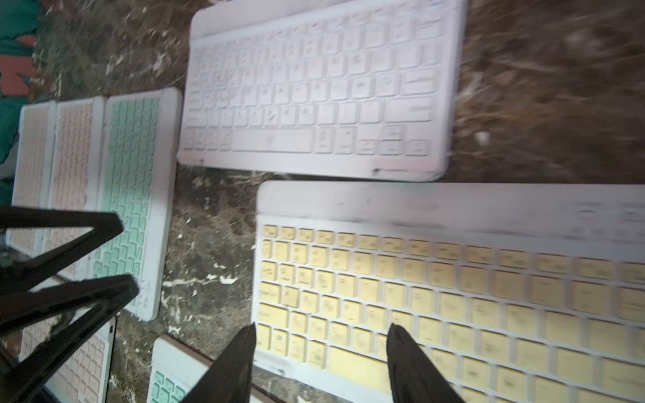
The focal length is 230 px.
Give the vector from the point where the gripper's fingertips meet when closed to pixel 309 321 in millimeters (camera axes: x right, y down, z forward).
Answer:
(-9, 36, 88)

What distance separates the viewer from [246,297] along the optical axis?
208 millimetres

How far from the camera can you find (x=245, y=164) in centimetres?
20.8

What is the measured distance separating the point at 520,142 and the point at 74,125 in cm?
52.6

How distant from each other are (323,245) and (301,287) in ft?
0.127

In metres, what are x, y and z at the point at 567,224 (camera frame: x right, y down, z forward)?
(0.138, 0.009, 0.125)

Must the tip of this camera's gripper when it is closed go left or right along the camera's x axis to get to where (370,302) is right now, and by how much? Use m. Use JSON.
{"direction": "right", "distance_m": 0.037}

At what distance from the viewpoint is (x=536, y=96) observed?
0.440 ft

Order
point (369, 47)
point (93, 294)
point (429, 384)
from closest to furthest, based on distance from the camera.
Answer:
point (429, 384) → point (93, 294) → point (369, 47)

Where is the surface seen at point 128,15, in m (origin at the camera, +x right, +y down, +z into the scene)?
(-0.259, -0.242, 0.306)

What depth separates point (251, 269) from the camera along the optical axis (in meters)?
0.207

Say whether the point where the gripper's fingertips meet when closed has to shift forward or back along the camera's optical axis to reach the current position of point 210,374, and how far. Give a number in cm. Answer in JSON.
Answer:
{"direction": "back", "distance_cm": 2.9}

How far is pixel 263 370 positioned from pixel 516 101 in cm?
26.4

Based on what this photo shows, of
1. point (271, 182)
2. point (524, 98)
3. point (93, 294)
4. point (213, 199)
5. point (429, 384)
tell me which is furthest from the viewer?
point (213, 199)

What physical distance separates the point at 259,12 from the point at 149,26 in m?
0.180

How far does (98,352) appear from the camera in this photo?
0.286 meters

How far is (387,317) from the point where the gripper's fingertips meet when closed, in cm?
8.3

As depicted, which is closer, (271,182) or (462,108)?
(462,108)

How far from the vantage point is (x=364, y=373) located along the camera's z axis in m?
0.164

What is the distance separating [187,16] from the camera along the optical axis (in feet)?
0.850

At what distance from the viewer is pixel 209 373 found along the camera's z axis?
2.62 inches

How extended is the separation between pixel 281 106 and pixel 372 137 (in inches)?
3.39

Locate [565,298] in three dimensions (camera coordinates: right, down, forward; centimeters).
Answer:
(13.4, 4.6, 12.3)

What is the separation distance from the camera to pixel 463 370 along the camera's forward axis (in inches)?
5.53

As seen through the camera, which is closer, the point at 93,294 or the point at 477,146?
the point at 93,294

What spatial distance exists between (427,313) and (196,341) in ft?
0.719
